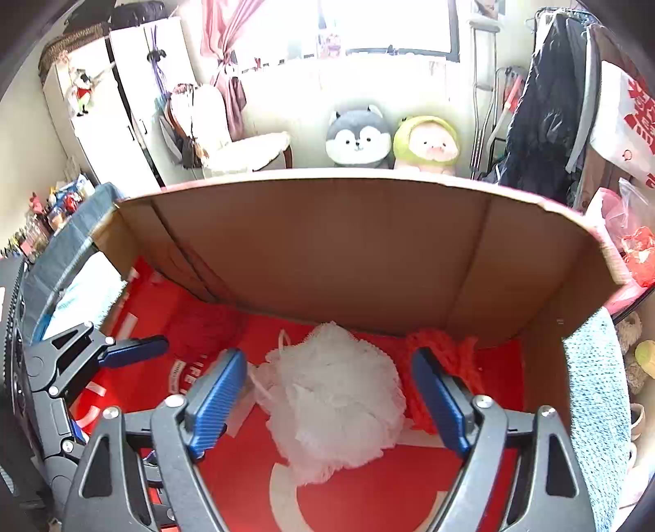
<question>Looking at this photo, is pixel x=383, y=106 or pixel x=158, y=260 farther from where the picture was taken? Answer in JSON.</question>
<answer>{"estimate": "pixel x=383, y=106"}</answer>
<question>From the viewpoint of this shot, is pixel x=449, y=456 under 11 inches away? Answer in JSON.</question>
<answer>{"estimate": true}</answer>
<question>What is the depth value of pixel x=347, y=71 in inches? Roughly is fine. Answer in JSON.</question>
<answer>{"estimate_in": 43}</answer>
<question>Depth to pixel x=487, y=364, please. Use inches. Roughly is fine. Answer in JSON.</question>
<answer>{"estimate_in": 6}</answer>
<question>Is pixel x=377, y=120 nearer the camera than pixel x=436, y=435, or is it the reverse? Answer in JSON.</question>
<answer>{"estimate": "pixel x=436, y=435"}</answer>
